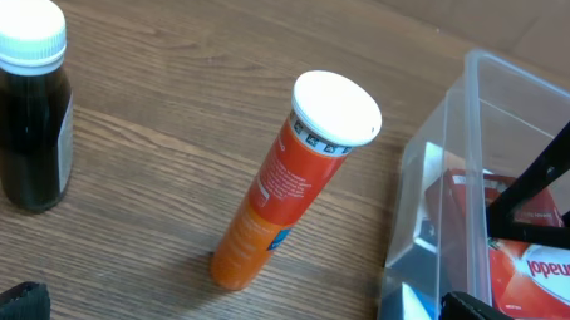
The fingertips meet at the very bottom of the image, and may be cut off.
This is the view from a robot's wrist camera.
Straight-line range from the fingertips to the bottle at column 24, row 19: 13.8 centimeters.
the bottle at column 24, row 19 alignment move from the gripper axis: 8.4 centimeters to the left / 5.3 centimeters up.
